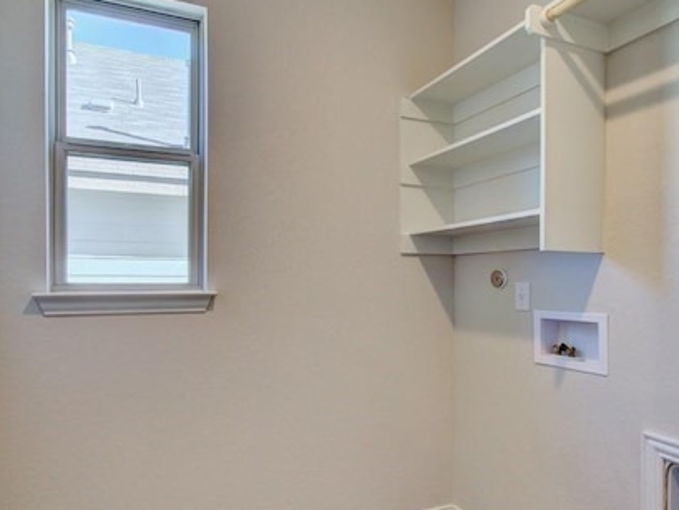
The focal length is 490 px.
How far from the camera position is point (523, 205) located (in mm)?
2045

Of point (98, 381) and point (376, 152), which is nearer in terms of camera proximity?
point (98, 381)

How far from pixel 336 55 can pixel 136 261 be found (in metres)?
1.27

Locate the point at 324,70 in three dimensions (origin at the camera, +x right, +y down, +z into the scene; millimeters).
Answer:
(-71, -820, 2237)

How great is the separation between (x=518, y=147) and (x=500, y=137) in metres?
0.18

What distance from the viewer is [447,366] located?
2.43 metres

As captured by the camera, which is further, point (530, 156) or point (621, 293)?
point (530, 156)

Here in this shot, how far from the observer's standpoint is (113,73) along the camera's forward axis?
6.42 ft

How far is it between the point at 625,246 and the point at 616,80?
0.58 m

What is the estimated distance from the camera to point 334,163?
2.23 metres

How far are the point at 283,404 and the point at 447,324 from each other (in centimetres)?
92

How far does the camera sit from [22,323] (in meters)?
1.69

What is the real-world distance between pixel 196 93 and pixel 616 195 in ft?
5.43

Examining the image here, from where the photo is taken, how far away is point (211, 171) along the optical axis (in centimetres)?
200

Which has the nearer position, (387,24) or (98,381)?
(98,381)

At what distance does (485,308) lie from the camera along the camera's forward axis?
225 centimetres

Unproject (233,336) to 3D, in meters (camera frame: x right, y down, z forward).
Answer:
(-0.45, 0.34, 1.99)

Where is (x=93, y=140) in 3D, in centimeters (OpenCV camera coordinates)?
(-96, -44, 189)

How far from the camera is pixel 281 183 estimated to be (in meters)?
2.12

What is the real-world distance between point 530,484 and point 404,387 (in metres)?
0.66

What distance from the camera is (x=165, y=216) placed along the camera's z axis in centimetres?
199
